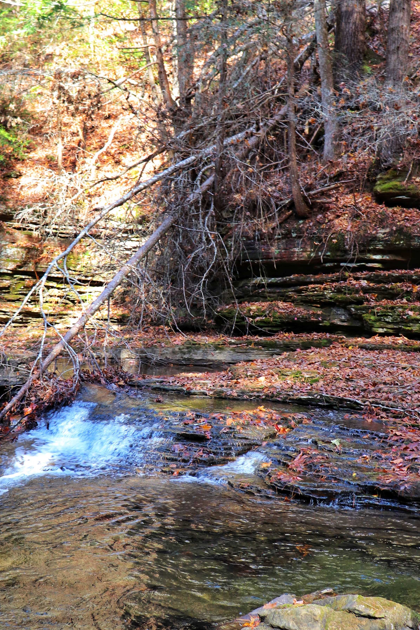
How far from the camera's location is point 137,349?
462 inches

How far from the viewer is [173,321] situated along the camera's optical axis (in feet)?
42.4

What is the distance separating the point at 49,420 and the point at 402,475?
17.5ft

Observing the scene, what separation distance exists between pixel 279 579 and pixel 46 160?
1581cm

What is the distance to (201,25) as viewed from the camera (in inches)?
436

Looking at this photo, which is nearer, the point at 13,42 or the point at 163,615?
the point at 163,615

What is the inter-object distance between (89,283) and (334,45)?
8353 mm

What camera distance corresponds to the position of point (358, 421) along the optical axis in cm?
824

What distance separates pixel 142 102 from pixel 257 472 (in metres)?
10.1

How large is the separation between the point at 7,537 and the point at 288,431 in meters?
3.76

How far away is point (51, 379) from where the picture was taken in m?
9.70

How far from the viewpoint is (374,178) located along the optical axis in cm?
1338

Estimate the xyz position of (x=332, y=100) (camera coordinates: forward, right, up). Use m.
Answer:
(13.17, 2.57, 4.51)

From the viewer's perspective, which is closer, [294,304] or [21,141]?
[294,304]

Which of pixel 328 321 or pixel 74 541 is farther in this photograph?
pixel 328 321

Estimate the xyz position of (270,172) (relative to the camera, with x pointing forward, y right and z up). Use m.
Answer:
(14.15, 1.37, 3.25)

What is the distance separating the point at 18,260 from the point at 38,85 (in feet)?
15.7

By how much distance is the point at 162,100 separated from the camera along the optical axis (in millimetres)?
14317

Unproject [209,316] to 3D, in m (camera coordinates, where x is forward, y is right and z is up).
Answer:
(13.83, -0.02, -0.02)

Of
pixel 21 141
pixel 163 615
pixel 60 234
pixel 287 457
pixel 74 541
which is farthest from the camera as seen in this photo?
pixel 21 141

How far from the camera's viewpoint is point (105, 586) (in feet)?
15.5

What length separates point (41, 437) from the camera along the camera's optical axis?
9.10m

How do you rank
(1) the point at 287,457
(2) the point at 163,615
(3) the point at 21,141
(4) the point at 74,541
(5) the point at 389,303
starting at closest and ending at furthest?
(2) the point at 163,615, (4) the point at 74,541, (1) the point at 287,457, (5) the point at 389,303, (3) the point at 21,141
